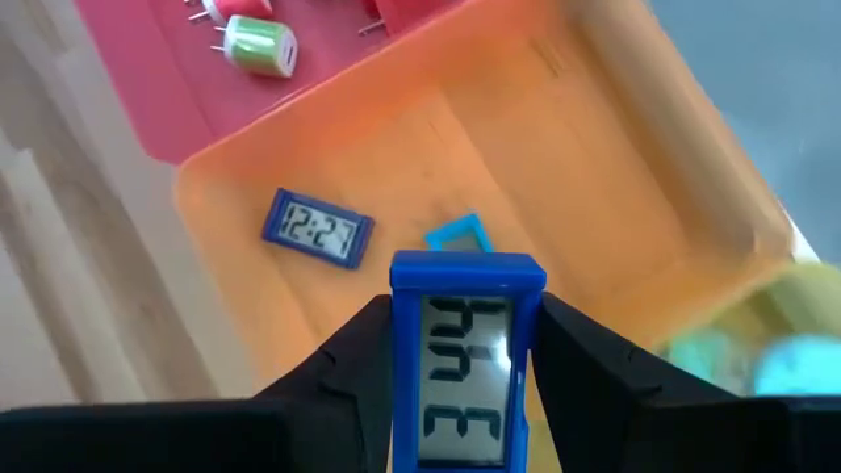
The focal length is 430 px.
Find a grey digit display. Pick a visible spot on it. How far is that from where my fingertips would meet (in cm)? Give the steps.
Where the fingertips would meet: at (469, 308), depth: about 10.9 cm
Grey digit display: at (465, 322), depth: about 9.3 cm
Forward = object depth - fingertip depth = 9.3 - 10.9 = -1.6 cm
Right of the fingertips: about -0.2 cm
Down from the fingertips: about 0.0 cm
Distance = sqrt(forward^2 + right^2 + down^2) = sqrt((-1.6)^2 + (-0.2)^2 + 0.0^2) = 1.6 cm
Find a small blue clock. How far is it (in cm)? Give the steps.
Location: (313, 227)
Opposite edges: (270, 212), (366, 245)
Apparent span = sqrt((366 - 270)^2 + (245 - 212)^2) = 102 px
Physical span: about 6.3 cm
Distance = focal length * physical span / apparent span = 430 * 6.3 / 102 = 26.6 cm
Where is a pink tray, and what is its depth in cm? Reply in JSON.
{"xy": [191, 99], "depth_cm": 29.0}
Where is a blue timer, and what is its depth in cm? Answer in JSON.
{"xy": [465, 294], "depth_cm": 9.1}
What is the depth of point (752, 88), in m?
0.42
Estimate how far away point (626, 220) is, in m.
0.26
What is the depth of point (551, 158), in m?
0.27
